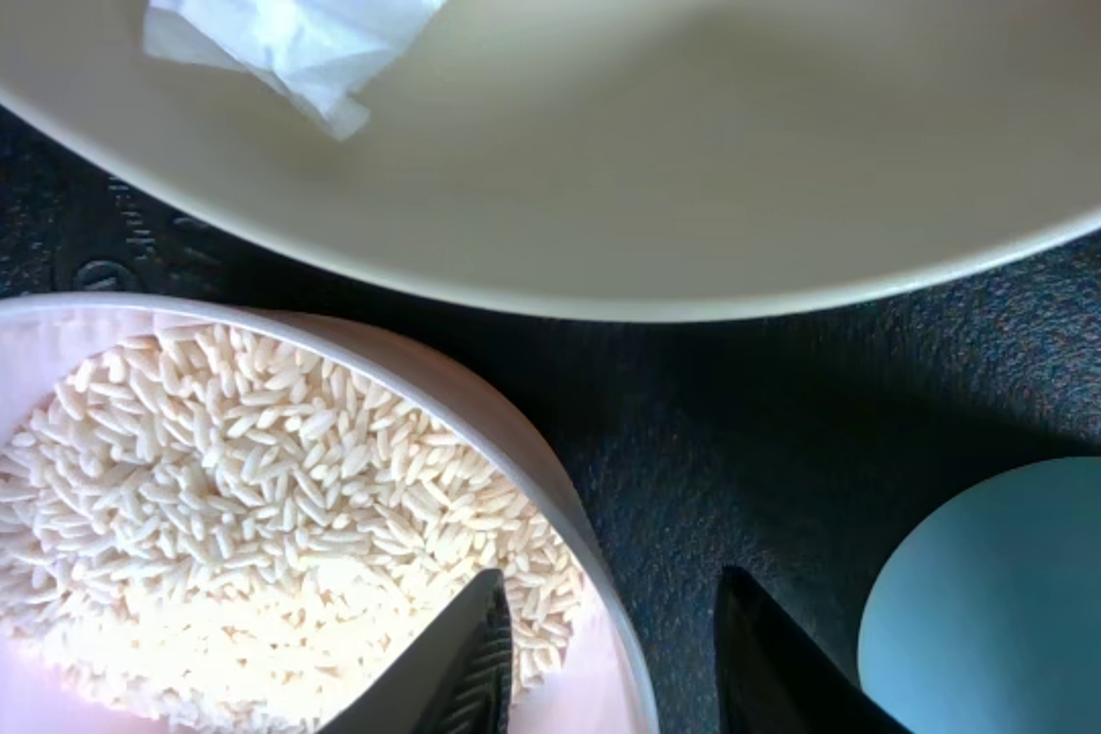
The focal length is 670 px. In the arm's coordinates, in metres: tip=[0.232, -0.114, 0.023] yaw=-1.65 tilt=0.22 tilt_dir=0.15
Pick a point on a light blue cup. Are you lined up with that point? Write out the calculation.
Light blue cup: at (1067, 610)
Where the gripper would land: (621, 505)
Error right in the image ≈ 0.066 m
Error up in the image ≈ -0.001 m
Image right, in the arm's axes = (cos(yaw), sin(yaw)) = (cos(-1.65), sin(-1.65)) = (-0.079, -0.997)
Image up, in the arm's axes = (-sin(yaw), cos(yaw)) = (0.997, -0.079)
Move = error right × image right + error up × image up = 0.066 × (-0.079, -0.997) + (-0.001) × (0.997, -0.079) = (-0.006, -0.066) m
Target = tip + move = (0.232, -0.114) + (-0.006, -0.066) = (0.226, -0.180) m
Length of the move = √((-0.006)² + (-0.066)²) = 0.066 m
Lined up (within 0.02 m)? 0.066 ≥ 0.02, so no
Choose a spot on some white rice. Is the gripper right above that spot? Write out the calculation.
White rice: at (245, 516)
Where the gripper would land: (621, 505)
Error right in the image ≈ -0.061 m
Error up in the image ≈ 0.006 m
Image right, in the arm's axes = (cos(yaw), sin(yaw)) = (cos(-1.65), sin(-1.65)) = (-0.079, -0.997)
Image up, in the arm's axes = (-sin(yaw), cos(yaw)) = (0.997, -0.079)
Move = error right × image right + error up × image up = -0.061 × (-0.079, -0.997) + 0.006 × (0.997, -0.079) = (0.011, 0.060) m
Target = tip + move = (0.232, -0.114) + (0.011, 0.060) = (0.243, -0.054) m
Length of the move = √(0.011² + 0.060²) = 0.061 m
Lined up (within 0.02 m)? 0.061 ≥ 0.02, so no
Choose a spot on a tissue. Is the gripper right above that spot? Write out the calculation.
Tissue: at (315, 47)
Where the gripper would land: (621, 505)
Error right in the image ≈ -0.032 m
Error up in the image ≈ 0.073 m
Image right, in the arm's axes = (cos(yaw), sin(yaw)) = (cos(-1.65), sin(-1.65)) = (-0.079, -0.997)
Image up, in the arm's axes = (-sin(yaw), cos(yaw)) = (0.997, -0.079)
Move = error right × image right + error up × image up = -0.032 × (-0.079, -0.997) + 0.073 × (0.997, -0.079) = (0.075, 0.026) m
Target = tip + move = (0.232, -0.114) + (0.075, 0.026) = (0.307, -0.088) m
Length of the move = √(0.075² + 0.026²) = 0.079 m
Lined up (within 0.02 m)? 0.079 ≥ 0.02, so no
